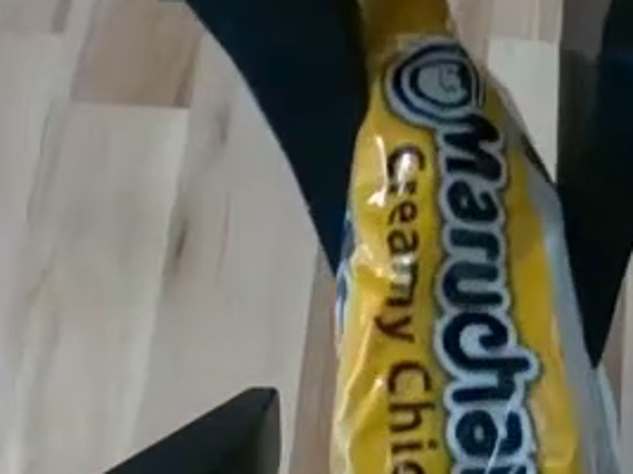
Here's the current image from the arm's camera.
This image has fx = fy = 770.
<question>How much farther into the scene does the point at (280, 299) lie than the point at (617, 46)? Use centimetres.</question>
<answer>12.5</answer>
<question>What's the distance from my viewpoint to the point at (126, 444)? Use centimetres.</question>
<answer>21.6</answer>
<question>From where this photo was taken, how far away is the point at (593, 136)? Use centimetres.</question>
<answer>10.2</answer>
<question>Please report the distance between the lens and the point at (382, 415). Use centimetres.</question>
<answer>8.9</answer>
